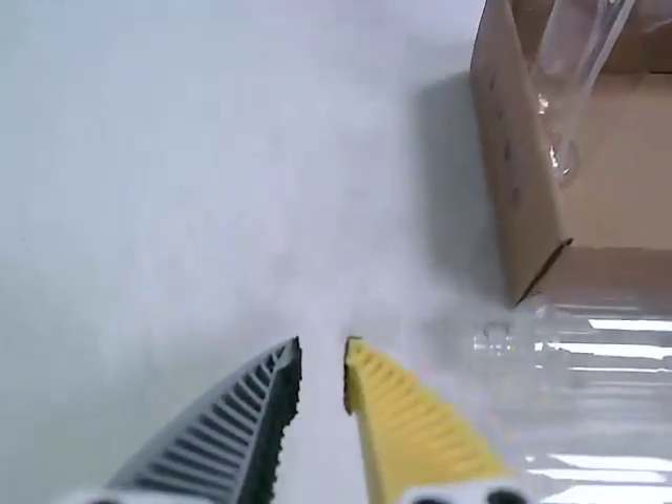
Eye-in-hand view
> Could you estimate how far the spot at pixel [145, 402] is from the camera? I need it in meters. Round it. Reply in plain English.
The z-distance from the camera to the spot at pixel [145, 402] is 0.18 meters.
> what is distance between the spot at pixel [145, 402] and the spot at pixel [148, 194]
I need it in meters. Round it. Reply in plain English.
The Euclidean distance from the spot at pixel [145, 402] to the spot at pixel [148, 194] measures 0.10 meters.
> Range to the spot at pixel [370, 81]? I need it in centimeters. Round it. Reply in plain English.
The depth of the spot at pixel [370, 81] is 27 centimeters.
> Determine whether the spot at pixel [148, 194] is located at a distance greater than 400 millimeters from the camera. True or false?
false
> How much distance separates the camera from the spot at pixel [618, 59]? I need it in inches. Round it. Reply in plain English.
In camera coordinates, the spot at pixel [618, 59] has a depth of 10 inches.
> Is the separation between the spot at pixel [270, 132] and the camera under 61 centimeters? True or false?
true
